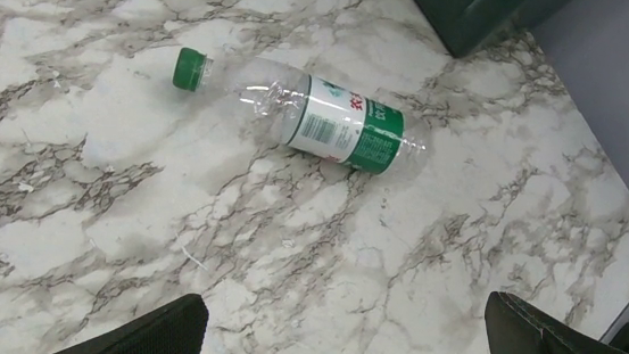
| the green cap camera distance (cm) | 37.9 |
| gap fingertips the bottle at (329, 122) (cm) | 28.6 |
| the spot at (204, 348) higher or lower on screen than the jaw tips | lower |
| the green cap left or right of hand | left |
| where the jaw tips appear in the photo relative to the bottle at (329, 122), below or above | below |
